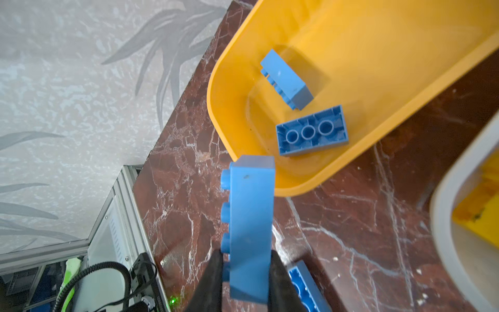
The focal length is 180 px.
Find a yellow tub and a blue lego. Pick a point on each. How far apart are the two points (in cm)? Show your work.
Yellow tub: pixel (375, 55), depth ≈ 16.5 cm
Blue lego: pixel (291, 89), depth ≈ 17.6 cm
Offset in the image plane ≈ 8.0 cm
Depth offset = 17.6 − 16.5 = 1.1 cm
Distance = √(offset in the image plane² + depth offset²) = √(8.0² + 1.1²) = 8.1 cm
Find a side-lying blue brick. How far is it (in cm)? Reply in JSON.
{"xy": [314, 132], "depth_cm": 16.7}
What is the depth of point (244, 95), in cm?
23.5
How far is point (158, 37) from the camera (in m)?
0.334
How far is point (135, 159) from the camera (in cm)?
47.0
